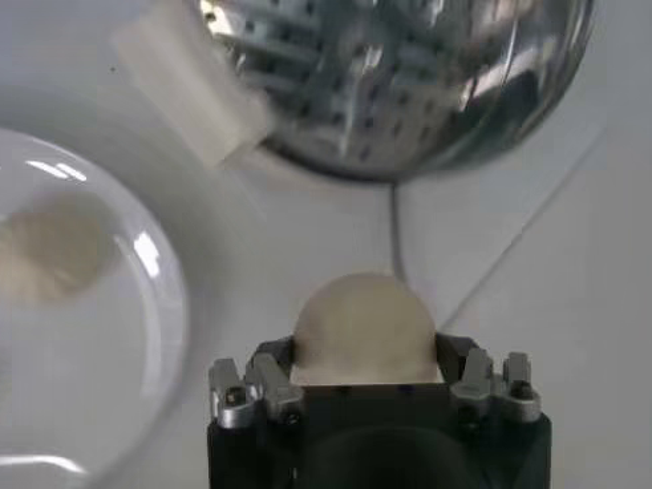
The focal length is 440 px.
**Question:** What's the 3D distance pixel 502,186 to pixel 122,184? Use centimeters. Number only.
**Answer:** 44.1

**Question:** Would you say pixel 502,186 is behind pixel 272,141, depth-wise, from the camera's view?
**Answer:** yes

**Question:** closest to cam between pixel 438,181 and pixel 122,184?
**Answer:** pixel 122,184

